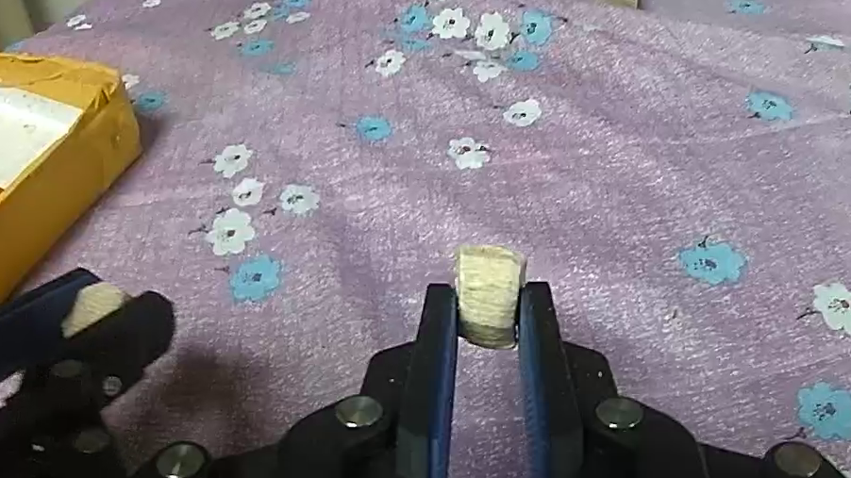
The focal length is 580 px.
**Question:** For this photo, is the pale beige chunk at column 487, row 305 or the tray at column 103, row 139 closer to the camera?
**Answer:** The pale beige chunk, I think.

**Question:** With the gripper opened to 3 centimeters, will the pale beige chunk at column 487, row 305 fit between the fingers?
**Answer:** Yes

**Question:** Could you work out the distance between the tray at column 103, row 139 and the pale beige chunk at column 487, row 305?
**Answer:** I'd say 218 millimeters.

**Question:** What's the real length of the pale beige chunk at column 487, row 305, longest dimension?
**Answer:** Around 21 millimeters long.

